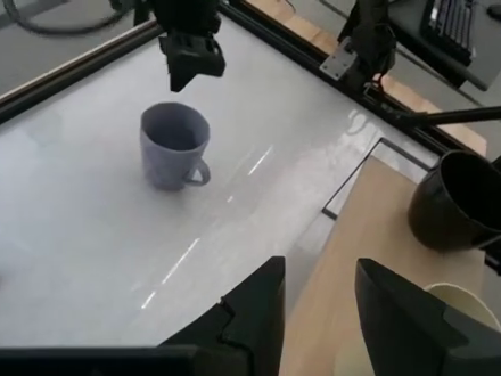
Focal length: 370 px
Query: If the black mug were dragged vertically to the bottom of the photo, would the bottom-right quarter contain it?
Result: yes
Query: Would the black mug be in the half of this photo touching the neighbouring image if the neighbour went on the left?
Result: no
